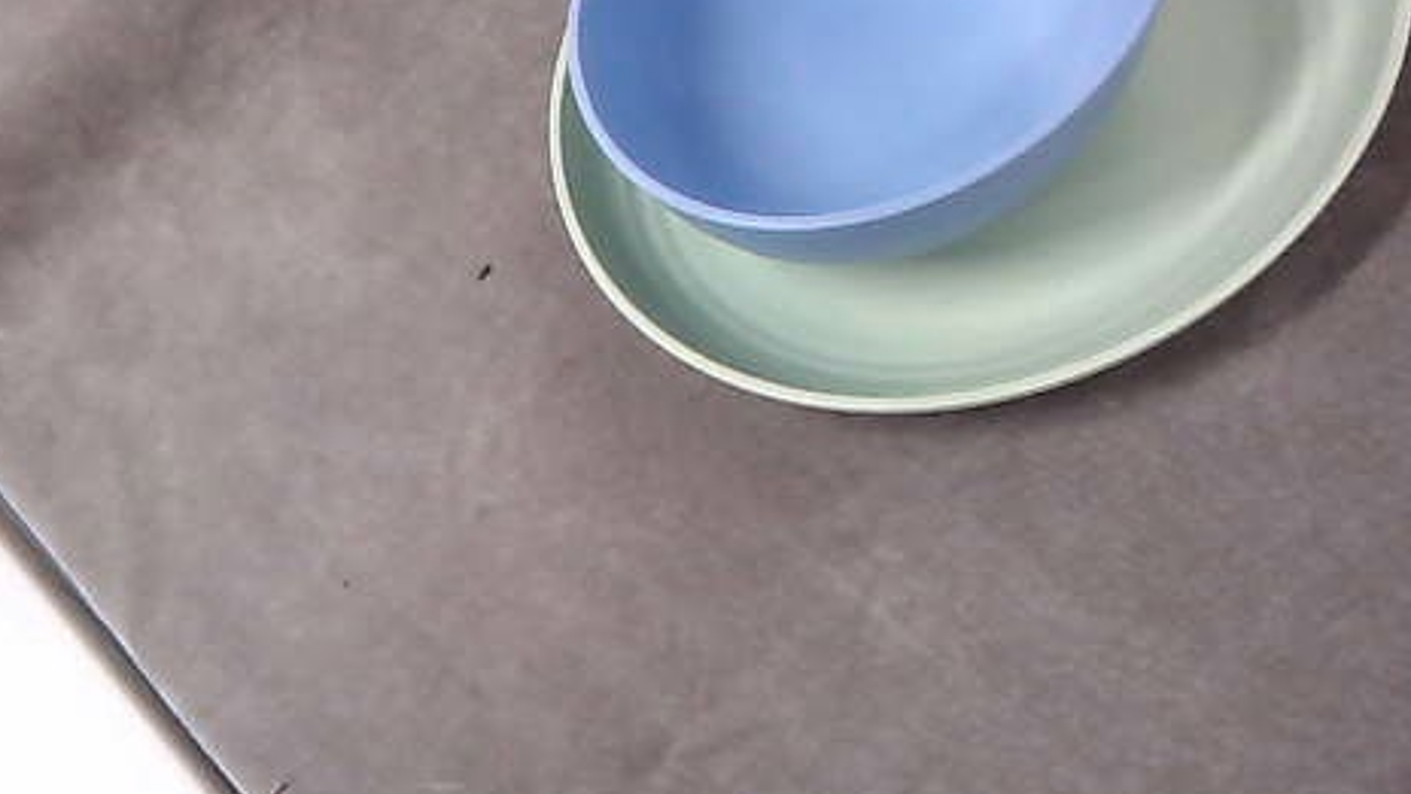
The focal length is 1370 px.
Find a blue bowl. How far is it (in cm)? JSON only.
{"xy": [856, 31], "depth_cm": 36.6}
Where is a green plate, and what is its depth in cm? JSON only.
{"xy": [1260, 89], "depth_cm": 31.2}
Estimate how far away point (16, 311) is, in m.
0.47
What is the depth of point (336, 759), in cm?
36.3
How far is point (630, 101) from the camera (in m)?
0.35
